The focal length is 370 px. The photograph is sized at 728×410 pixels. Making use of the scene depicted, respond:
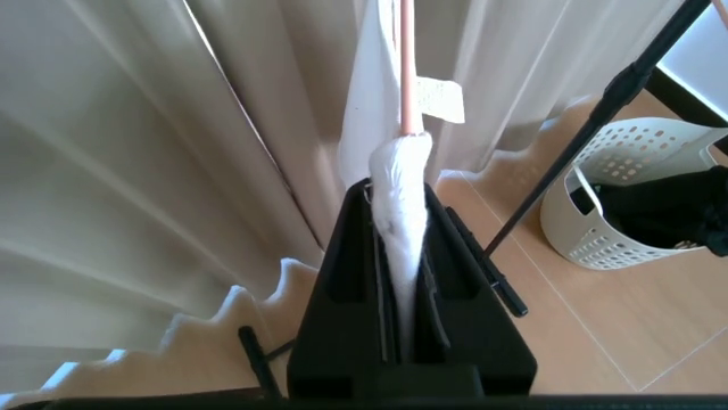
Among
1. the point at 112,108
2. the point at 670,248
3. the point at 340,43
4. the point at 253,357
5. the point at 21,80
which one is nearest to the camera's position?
the point at 21,80

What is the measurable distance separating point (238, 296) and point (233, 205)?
535 mm

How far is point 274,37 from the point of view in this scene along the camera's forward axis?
49.7 centimetres

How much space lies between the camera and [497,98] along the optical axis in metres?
0.999

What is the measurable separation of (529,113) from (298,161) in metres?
0.844

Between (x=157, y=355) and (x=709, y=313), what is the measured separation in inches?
67.01

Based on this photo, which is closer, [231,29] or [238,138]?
[231,29]

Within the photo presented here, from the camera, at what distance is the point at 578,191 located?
101.0cm

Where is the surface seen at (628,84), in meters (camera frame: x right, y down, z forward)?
(0.326, -0.148, 0.449)

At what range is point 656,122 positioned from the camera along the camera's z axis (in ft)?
3.362

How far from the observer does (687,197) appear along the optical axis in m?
0.920

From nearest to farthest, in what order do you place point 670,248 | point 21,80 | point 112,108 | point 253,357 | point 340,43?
point 21,80 → point 112,108 → point 340,43 → point 670,248 → point 253,357

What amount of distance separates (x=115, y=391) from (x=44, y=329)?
1.610 ft

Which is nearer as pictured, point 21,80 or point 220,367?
point 21,80

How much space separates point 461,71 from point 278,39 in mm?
483

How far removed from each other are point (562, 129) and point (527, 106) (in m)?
0.353

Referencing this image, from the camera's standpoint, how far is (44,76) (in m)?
0.391

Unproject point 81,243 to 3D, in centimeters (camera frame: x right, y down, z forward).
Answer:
(-47.7, 6.4, 62.0)

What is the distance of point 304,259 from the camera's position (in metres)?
1.159

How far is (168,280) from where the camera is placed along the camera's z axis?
0.878 meters

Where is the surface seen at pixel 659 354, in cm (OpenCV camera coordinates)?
(86.1, 43.4, 106.1)

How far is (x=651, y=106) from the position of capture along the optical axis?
142.5 centimetres

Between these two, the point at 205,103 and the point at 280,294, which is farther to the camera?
the point at 280,294
